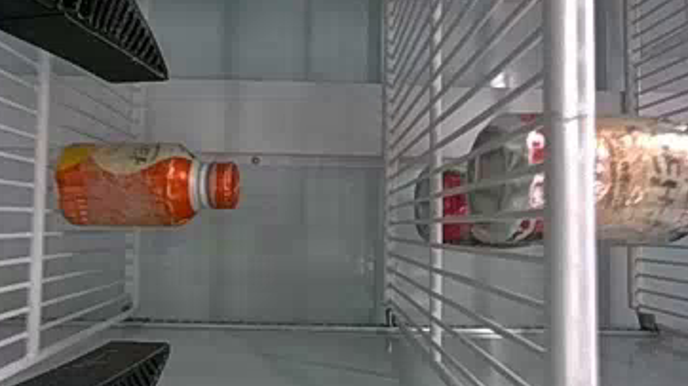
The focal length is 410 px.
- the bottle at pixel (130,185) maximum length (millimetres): 132
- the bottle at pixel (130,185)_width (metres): 0.059
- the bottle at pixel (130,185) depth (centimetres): 29.7
